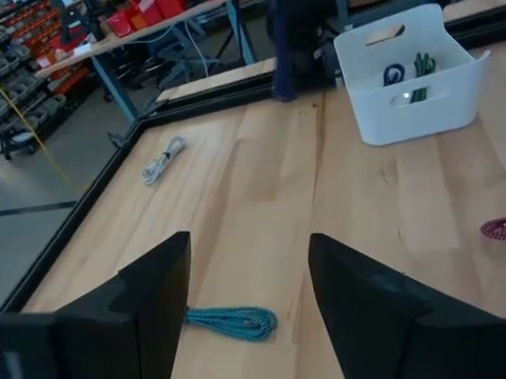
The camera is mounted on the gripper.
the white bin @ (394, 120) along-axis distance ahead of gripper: 31 cm
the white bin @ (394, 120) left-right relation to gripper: right
